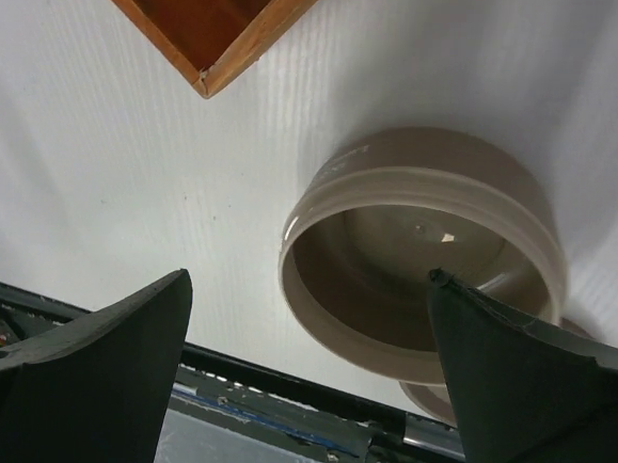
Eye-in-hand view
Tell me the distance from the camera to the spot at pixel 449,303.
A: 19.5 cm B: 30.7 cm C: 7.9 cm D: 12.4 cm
D
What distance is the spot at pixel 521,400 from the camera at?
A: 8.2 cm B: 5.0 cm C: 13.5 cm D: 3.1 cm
A
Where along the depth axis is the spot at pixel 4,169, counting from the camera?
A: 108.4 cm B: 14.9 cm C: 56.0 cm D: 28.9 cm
D
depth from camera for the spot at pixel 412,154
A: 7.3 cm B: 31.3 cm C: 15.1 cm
C
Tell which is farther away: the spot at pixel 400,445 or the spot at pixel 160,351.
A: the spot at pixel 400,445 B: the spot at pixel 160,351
A
